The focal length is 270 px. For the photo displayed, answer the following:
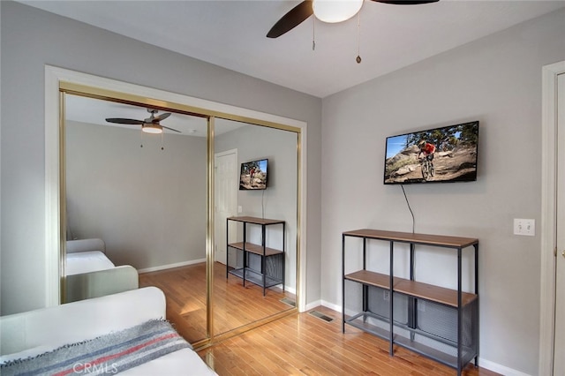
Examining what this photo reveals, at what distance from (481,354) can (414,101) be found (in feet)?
7.06

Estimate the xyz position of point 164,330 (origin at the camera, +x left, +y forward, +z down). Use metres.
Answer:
(0.72, 1.66, 0.87)

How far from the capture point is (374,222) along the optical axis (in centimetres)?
280

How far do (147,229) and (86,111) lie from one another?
1025 mm

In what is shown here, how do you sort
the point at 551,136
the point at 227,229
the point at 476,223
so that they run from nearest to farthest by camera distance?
the point at 551,136, the point at 476,223, the point at 227,229

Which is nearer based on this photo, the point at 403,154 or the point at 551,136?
the point at 551,136

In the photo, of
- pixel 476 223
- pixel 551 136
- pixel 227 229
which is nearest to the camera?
pixel 551 136

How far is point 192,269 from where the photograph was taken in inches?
98.4

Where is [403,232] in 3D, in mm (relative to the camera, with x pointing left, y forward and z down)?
(-1125, 2531, 416)

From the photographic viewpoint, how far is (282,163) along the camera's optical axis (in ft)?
10.3

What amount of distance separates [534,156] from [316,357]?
87.5 inches

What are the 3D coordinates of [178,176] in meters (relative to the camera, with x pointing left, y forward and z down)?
(0.95, 2.47, -0.10)

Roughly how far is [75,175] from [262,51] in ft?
5.59

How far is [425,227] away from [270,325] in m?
1.82

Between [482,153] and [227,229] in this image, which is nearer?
[482,153]

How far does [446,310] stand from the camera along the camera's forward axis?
7.31 ft

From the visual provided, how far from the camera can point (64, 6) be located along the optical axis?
170 cm

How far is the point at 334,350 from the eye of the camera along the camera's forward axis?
7.73 ft

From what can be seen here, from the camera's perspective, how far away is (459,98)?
7.32 feet

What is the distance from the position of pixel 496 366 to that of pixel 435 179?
4.77 feet

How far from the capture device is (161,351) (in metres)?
1.45

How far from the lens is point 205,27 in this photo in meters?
1.95

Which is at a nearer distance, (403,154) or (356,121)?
(403,154)
